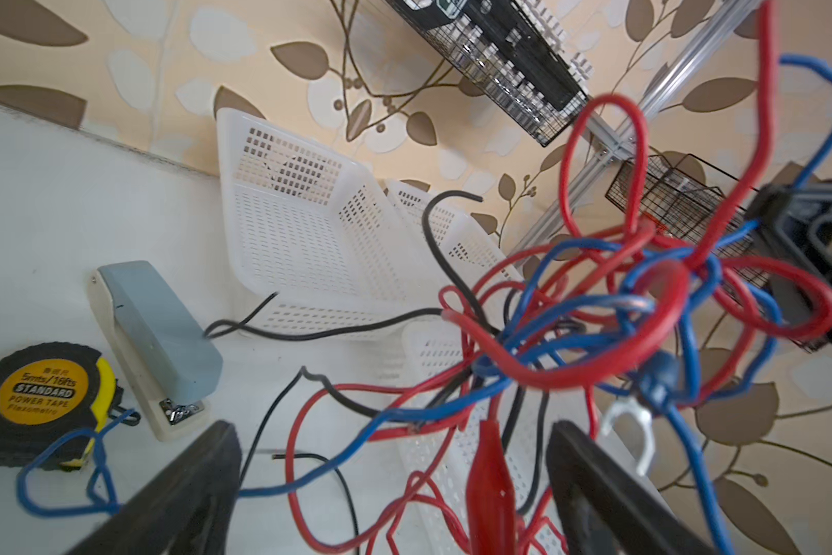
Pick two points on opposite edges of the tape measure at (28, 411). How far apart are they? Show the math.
Real size ≈ 6.2 cm
Endpoints: (3, 358), (45, 448)
Size in pixels = √((45 - 3)² + (448 - 358)²) = 99 px
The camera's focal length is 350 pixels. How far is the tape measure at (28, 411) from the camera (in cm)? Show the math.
Depth = focal length · real size / size in pixels = 350 · 6.2 / 99 = 21.9 cm
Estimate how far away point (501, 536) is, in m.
0.08
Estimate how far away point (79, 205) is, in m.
0.38
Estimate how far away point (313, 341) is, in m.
0.42
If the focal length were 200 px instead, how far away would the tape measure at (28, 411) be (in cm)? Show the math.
Depth = focal length · real size / size in pixels = 200 · 6.2 / 99 = 12.5 cm
